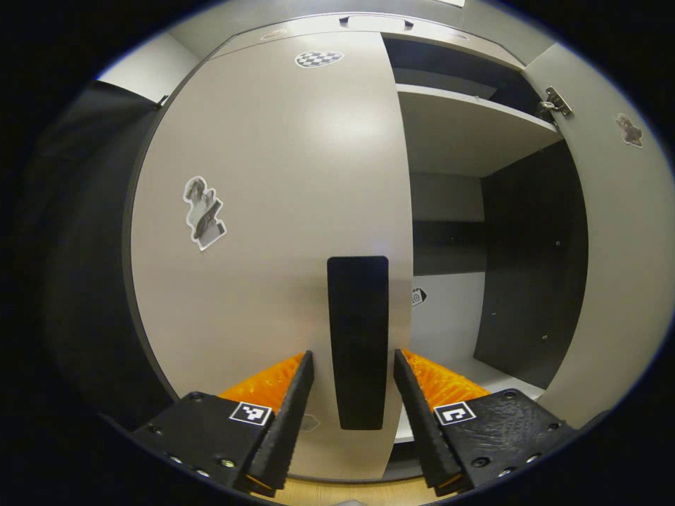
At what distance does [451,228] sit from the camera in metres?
0.409

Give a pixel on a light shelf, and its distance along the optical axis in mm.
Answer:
[467,133], 229 mm

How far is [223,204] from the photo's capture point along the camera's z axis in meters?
0.152

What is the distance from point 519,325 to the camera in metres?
0.267

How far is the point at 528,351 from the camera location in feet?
0.744

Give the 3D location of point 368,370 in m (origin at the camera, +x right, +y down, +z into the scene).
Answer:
(0.020, 0.093, 0.137)

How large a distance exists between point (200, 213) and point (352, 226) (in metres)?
0.121

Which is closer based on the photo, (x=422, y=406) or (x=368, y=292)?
(x=422, y=406)

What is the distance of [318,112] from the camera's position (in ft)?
0.492

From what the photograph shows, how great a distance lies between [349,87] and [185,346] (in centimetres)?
30.4

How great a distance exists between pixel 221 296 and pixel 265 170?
11.2cm

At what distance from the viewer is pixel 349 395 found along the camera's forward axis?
135 millimetres

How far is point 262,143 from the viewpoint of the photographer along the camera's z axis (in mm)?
152

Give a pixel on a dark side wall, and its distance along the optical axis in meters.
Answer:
[530,267], 0.254 meters

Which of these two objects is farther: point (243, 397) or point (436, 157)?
point (436, 157)

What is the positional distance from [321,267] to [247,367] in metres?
0.116

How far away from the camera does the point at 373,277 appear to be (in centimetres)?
13.8

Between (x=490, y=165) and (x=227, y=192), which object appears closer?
(x=227, y=192)

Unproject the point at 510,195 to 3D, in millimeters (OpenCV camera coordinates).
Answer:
(300, -119, 297)
